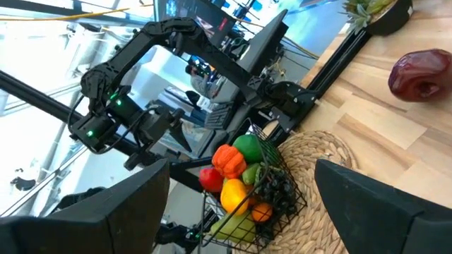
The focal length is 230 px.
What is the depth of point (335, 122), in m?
0.52
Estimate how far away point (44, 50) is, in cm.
330.1
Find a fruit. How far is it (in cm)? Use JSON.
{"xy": [210, 178], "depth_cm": 59.3}
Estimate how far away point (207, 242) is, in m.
0.44
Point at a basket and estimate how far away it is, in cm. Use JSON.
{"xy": [275, 190], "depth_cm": 41.5}
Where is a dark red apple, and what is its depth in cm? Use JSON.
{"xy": [419, 81], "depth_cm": 30.9}
